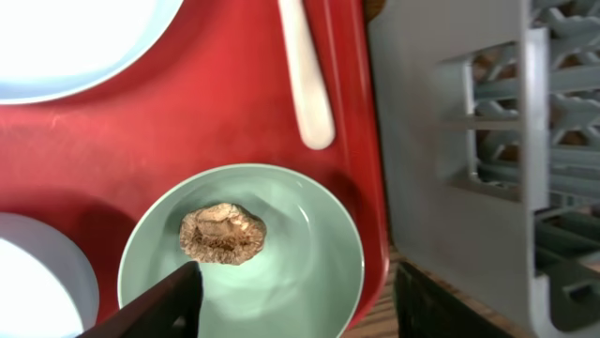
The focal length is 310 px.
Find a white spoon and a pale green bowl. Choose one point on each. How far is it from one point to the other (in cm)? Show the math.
White spoon: at (305, 76), depth ≈ 17.7 cm
Pale green bowl: at (322, 211), depth ≈ 17.4 cm
Gap in the image plane ≈ 7.9 cm
Depth gap = 17.7 − 17.4 = 0.3 cm
Total distance = √(gap in the image plane² + depth gap²) = √(7.9² + 0.3²) = 7.9 cm
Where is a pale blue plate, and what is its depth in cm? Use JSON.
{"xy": [65, 38], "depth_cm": 15.4}
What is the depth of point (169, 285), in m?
0.07
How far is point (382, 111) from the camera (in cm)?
18.8
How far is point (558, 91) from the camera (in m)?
0.19
